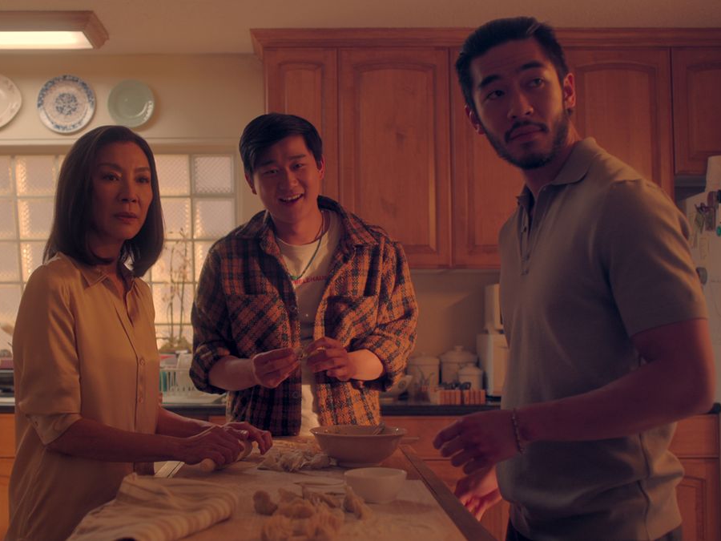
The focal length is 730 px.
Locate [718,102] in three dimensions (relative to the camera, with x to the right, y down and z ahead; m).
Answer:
(1.66, -0.78, 3.48)

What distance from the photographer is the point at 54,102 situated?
366cm

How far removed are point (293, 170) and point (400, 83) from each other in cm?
161

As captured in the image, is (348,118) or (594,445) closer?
(594,445)

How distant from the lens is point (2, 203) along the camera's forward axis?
3.83 m

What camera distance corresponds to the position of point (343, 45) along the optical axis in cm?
337

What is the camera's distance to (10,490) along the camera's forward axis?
135 cm

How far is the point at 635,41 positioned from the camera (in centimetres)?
344

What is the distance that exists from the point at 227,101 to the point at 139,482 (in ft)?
9.49

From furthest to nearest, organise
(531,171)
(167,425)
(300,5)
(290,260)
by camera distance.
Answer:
(300,5), (290,260), (167,425), (531,171)

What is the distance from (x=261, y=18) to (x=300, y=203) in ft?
5.14

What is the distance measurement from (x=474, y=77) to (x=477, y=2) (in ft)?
6.43

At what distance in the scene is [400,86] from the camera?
11.1ft

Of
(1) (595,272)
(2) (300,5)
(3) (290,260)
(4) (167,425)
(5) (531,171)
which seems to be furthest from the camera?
(2) (300,5)

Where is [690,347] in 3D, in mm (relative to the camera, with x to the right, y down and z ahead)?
(429, 100, 971)

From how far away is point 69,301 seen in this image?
4.36 ft

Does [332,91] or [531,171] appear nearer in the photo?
[531,171]

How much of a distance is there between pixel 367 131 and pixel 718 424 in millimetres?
1968

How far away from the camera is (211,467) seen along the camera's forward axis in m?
1.33

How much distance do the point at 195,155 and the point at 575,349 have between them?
10.2ft

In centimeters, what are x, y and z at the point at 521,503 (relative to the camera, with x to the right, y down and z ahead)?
(26, 38, 121)

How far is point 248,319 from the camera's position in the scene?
1.97m
